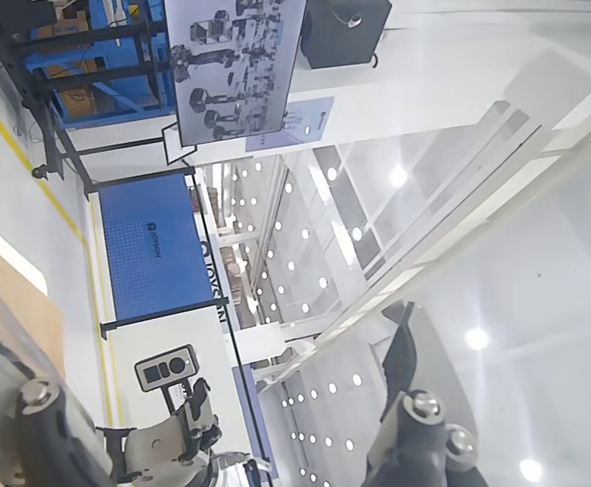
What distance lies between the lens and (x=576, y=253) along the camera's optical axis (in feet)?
14.02

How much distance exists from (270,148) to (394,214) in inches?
106.03

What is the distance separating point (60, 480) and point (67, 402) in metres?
0.02

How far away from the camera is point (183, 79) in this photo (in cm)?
223.6

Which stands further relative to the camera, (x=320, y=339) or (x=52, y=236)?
(x=320, y=339)

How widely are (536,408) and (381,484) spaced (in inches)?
206.09

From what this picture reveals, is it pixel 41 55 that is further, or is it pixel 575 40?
pixel 575 40

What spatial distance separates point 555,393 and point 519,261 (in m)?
1.60

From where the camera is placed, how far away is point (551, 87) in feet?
13.90

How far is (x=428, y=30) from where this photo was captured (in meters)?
4.02

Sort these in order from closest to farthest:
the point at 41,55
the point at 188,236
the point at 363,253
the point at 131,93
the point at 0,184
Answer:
the point at 0,184 → the point at 41,55 → the point at 131,93 → the point at 188,236 → the point at 363,253

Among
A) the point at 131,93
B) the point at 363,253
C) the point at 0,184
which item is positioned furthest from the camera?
the point at 363,253

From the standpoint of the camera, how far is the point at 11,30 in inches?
69.24

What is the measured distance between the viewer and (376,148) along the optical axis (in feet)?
17.71

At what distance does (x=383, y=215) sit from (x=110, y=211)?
13.498 feet

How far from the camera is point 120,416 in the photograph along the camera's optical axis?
239.4 cm

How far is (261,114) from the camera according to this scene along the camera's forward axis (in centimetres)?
269.6

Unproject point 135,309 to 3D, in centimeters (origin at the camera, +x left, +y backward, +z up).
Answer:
(137.9, -285.6, -55.3)

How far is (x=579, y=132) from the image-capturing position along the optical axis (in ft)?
14.67

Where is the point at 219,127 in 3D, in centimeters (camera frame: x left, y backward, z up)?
(56.0, -266.5, 84.6)

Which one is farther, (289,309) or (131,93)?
(289,309)

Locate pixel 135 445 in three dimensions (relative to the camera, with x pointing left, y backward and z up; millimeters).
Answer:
(140, -273, -178)

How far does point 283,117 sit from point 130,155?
5.008 ft
